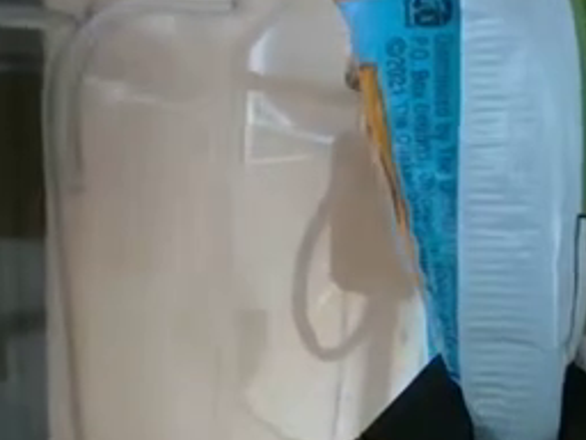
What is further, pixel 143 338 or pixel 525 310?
pixel 143 338

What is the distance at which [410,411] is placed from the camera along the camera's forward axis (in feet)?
0.262

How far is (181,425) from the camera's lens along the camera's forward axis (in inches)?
6.82

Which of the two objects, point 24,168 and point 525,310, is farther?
point 24,168

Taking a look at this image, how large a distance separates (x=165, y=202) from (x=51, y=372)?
0.051 metres

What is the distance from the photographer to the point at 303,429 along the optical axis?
0.163 m

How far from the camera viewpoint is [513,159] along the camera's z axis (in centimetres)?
7.6

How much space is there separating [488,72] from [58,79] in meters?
0.109

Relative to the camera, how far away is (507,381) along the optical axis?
0.256 ft

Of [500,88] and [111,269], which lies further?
[111,269]

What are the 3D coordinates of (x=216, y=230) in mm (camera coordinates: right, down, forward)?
(-15, 2, 159)

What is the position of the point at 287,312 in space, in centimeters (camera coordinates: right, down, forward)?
(-0.1, 1.9, 15.8)

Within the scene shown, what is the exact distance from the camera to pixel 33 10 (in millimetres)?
159

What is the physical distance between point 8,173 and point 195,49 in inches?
1.86

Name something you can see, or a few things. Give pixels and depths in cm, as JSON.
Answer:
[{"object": "multicoloured bar", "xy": [495, 177], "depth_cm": 7.7}]

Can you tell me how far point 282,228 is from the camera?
0.505ft

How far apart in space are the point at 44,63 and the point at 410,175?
10.4 cm

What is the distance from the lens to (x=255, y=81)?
0.149 metres
